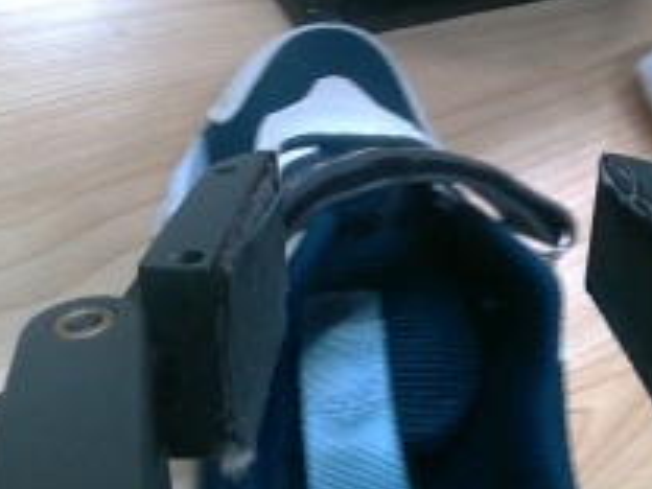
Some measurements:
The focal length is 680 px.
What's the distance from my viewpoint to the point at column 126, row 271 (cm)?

Roughly 21.7cm.

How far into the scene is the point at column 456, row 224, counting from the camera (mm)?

It's 157mm away.

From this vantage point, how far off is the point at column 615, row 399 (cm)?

Roughly 23.2cm.

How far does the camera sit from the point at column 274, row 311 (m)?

That's 0.102m.

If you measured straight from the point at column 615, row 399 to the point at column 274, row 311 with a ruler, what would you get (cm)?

Around 17.6cm, point to point.

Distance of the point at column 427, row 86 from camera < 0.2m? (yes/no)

no

